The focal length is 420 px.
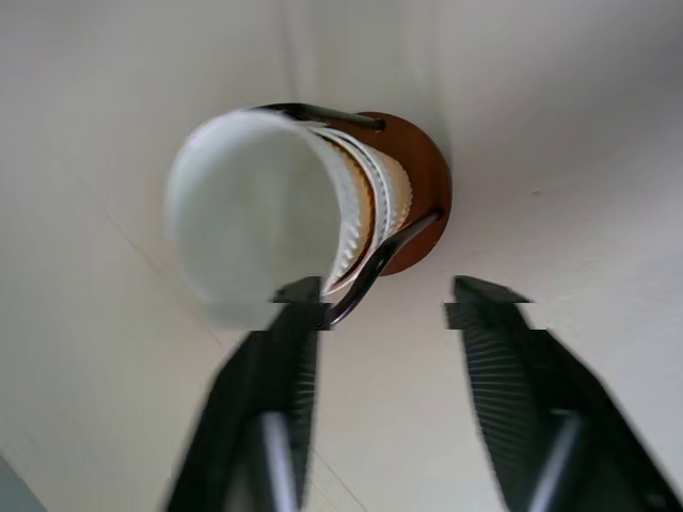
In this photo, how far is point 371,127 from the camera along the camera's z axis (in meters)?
0.248

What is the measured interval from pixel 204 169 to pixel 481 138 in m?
0.161

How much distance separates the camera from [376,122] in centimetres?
24.7

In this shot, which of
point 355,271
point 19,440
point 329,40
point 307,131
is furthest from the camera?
point 19,440

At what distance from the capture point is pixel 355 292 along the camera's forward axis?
164 mm

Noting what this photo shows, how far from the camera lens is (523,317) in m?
0.081

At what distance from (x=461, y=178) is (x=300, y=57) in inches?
5.00

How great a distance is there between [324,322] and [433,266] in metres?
0.195

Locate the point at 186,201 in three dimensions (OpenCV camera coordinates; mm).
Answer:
(-61, -22, 163)

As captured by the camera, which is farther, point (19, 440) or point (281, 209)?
point (19, 440)

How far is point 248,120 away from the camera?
5.83 inches

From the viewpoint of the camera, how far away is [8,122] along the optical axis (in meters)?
0.381

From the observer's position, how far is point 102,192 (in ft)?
1.165

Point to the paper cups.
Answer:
(255, 213)

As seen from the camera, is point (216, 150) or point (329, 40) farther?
point (329, 40)

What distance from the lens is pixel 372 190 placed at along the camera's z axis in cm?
16.7

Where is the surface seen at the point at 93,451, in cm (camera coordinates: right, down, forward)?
(-26.9, 21.0, 44.8)

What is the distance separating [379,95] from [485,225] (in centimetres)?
10.2
